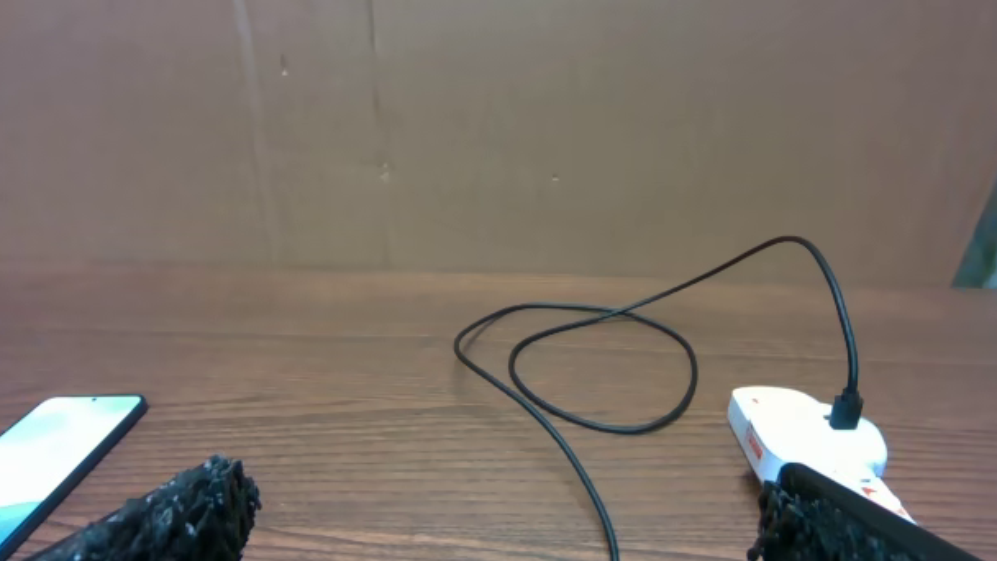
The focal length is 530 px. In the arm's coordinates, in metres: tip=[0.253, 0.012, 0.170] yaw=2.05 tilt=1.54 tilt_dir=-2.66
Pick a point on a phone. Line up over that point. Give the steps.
Phone: pixel (54, 443)
Spot straight below the gripper: below the image
Gap right in the image ≈ -0.306 m
Gap up in the image ≈ 0.198 m
Image right, in the arm's axes = (cos(yaw), sin(yaw)) = (cos(2.05), sin(2.05)) = (-0.461, 0.887)
Image up, in the arm's axes = (-sin(yaw), cos(yaw)) = (-0.887, -0.461)
Move = gap right × image right + gap up × image up = -0.306 × (-0.461, 0.887) + 0.198 × (-0.887, -0.461) = (-0.035, -0.363) m
New position = tip + move = (0.253, 0.012) + (-0.035, -0.363) = (0.218, -0.351) m
Length of the move = √((-0.035)² + (-0.363)²) = 0.365 m
Already lined up (within 0.02 m)? 0.365 ≥ 0.02, so no
